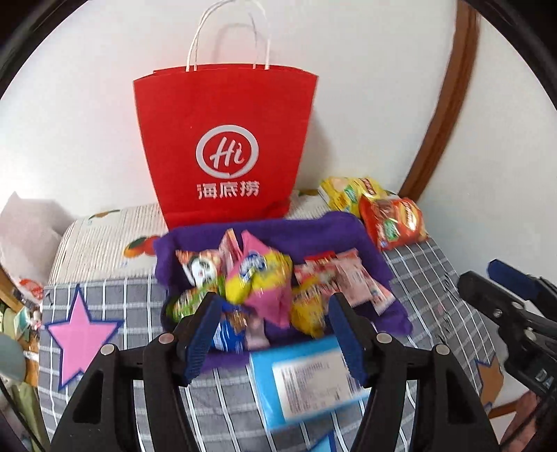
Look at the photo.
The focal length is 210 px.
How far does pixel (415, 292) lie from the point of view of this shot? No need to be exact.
roughly 34 cm
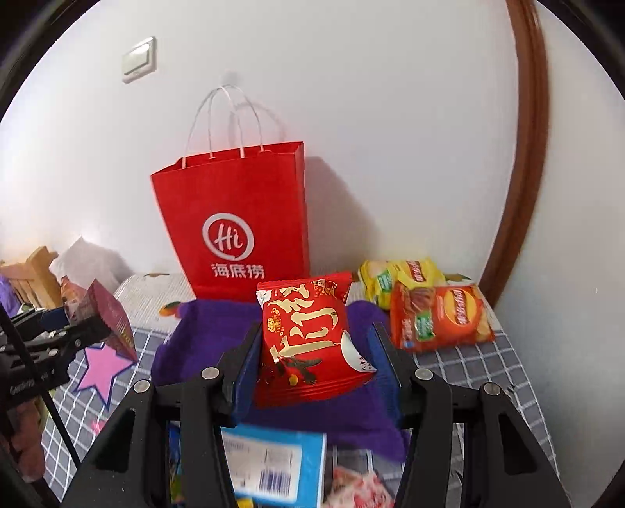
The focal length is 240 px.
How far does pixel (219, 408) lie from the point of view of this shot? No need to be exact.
roughly 6 cm
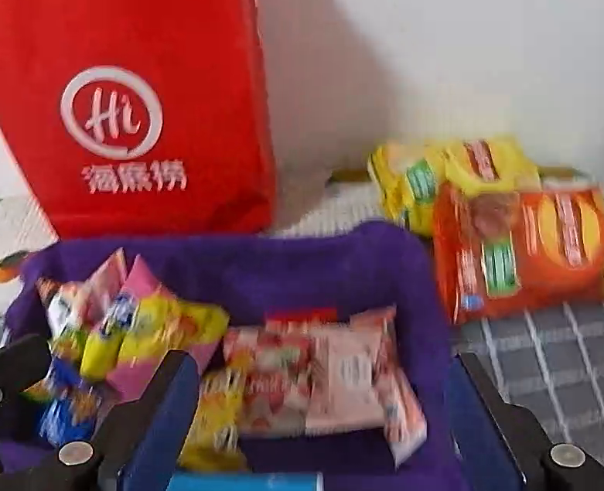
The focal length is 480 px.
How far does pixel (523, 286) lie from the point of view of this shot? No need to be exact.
roughly 35 cm
